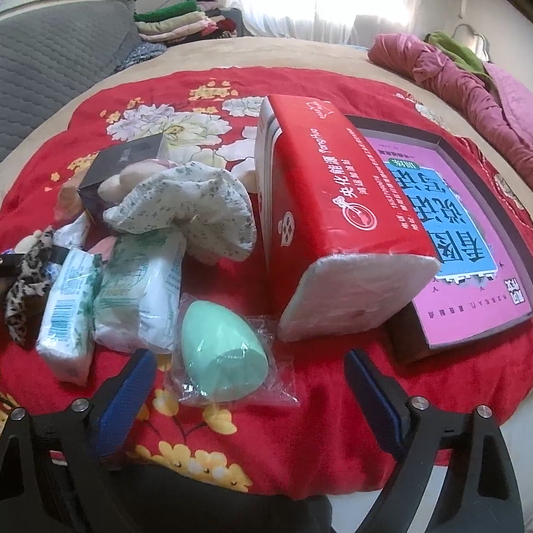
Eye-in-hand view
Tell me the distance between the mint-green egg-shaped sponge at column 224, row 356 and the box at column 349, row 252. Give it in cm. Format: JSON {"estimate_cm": 6.8}
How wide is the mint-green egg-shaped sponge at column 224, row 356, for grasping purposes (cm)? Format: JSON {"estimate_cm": 3.7}
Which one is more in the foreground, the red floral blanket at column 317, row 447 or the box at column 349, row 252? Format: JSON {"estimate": "box"}
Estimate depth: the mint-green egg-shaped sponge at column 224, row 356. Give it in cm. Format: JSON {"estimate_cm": 10.9}
